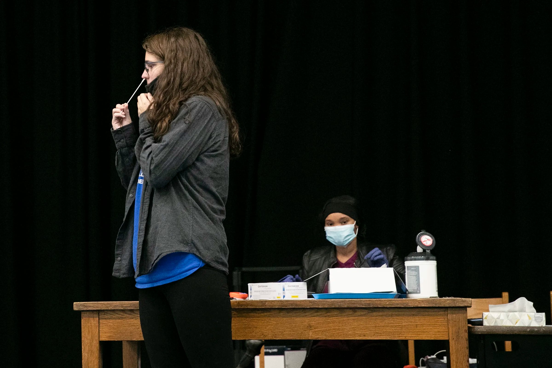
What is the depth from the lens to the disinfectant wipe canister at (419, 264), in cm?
1168.8
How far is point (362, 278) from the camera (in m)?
11.653
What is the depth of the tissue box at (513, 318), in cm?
1158.7
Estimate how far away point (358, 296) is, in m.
11.646
